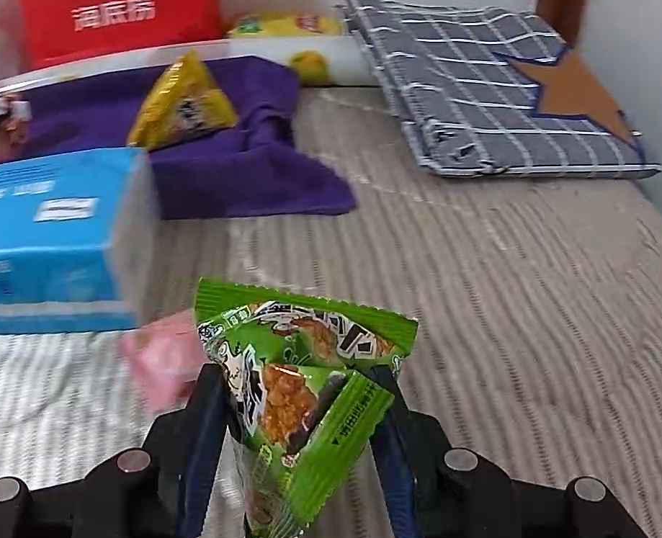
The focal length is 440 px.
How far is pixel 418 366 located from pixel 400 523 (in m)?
0.12

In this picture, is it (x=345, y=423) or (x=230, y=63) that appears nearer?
(x=345, y=423)

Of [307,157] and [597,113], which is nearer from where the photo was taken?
[307,157]

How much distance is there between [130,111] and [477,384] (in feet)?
1.20

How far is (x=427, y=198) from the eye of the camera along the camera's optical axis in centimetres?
28.9

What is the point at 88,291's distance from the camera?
0.17m

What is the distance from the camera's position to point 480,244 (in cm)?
25.5

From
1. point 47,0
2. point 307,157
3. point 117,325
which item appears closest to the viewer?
point 117,325

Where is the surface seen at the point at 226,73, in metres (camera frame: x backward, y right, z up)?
(-0.382, -0.096, 0.186)

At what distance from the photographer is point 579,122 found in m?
0.35

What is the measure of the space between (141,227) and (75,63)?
30.0 cm

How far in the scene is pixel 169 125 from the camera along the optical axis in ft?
0.99

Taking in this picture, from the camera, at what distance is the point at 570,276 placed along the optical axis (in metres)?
0.24

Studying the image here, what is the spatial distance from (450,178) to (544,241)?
83 mm

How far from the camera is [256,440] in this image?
9.2 cm

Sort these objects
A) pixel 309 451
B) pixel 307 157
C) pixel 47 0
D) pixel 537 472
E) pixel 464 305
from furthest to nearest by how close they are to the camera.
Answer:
pixel 47 0 → pixel 307 157 → pixel 464 305 → pixel 537 472 → pixel 309 451

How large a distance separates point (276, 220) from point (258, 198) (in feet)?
0.06

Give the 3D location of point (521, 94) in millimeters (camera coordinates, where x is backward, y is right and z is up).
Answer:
(-374, 186, 165)

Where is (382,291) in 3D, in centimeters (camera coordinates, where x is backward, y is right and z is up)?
(-22.2, 2.6, -1.1)

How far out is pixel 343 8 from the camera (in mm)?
482

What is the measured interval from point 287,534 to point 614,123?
44.4cm

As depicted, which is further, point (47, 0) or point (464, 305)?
point (47, 0)

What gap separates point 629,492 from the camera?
0.14 m
